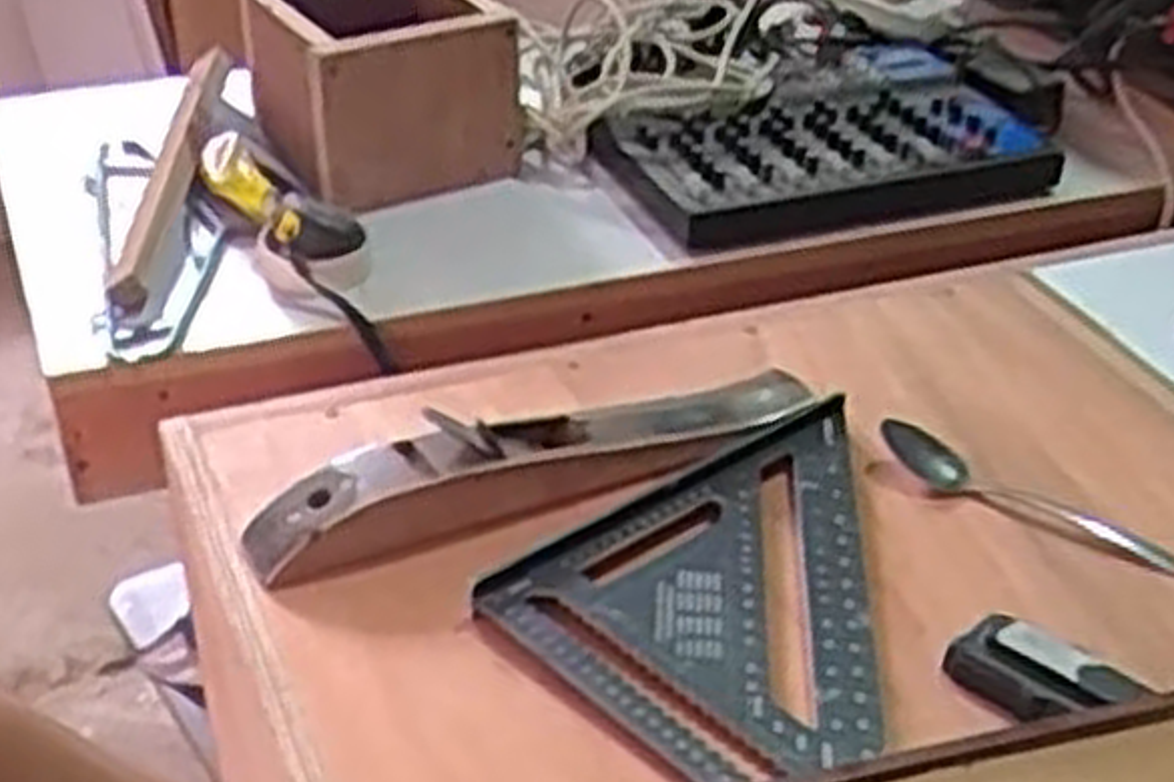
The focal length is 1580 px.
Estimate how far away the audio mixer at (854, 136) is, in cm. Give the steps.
Edges: (614, 181), (1014, 109)
True span ≈ 33.5 cm
Span in the image = √((1014 − 614)² + (181 − 109)²) = 406 px
Distance from the camera = focal length × true span ÷ span in the image = 1580 × 33.5 ÷ 406 = 130.4 cm
